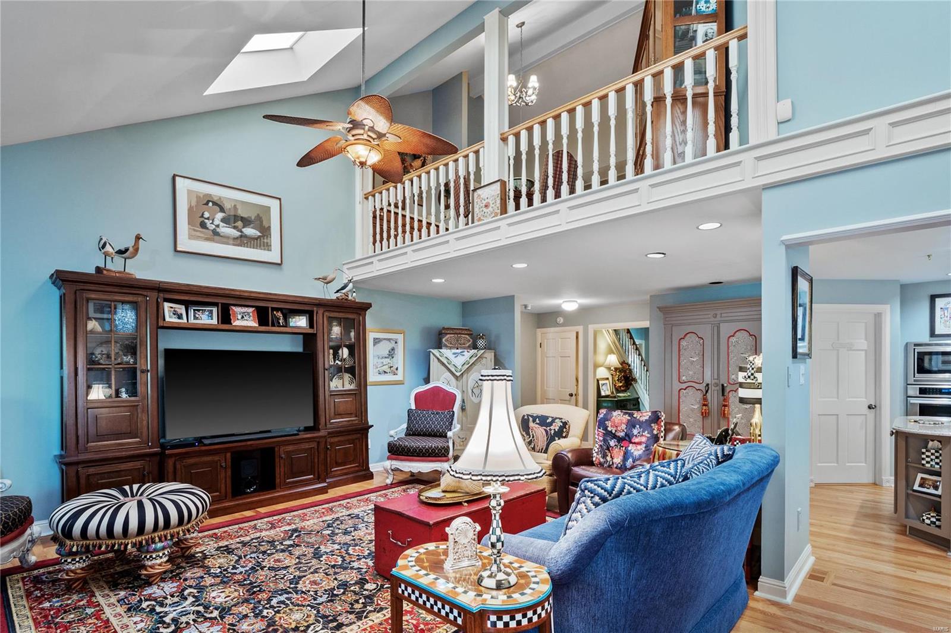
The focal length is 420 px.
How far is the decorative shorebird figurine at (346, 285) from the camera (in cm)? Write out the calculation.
Edges: (343, 271), (343, 300)
Real span ≈ 33.8 cm
Span in the image = 300 - 271 = 29 px
Depth = focal length · real span / span in the image = 420 · 33.8 / 29 = 489.5 cm
